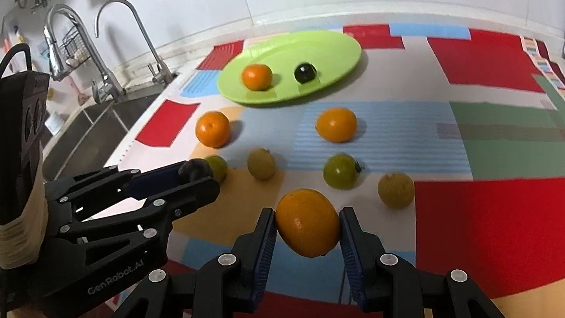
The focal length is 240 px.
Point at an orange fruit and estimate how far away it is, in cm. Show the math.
Location: (211, 127)
Opposite edges: (213, 111), (213, 148)
Size in the image = 148 - 111 = 37 px
Real size ≈ 4.0 cm
Depth = focal length × real size / size in the image = 240 × 4.0 / 37 = 25.9 cm
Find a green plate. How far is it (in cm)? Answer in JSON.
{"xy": [333, 53], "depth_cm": 34.2}
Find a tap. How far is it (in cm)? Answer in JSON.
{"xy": [162, 74], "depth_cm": 45.8}
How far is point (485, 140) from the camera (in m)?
0.19
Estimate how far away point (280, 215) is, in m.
0.11
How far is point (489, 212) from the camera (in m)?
0.14
